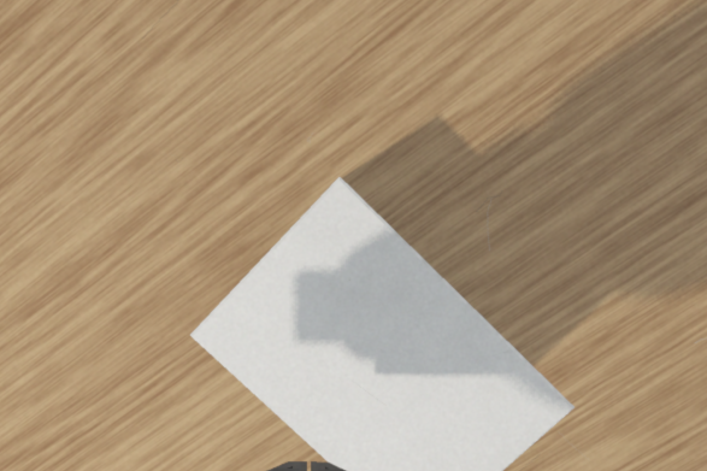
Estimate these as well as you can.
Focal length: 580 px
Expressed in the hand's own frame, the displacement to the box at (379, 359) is 2 cm right, 1 cm up and 4 cm forward.
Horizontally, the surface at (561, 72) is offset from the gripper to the right.
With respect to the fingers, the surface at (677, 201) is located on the right.
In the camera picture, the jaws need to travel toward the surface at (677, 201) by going up.
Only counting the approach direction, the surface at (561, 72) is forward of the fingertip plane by 12 cm.
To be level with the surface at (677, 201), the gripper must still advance 13 cm.
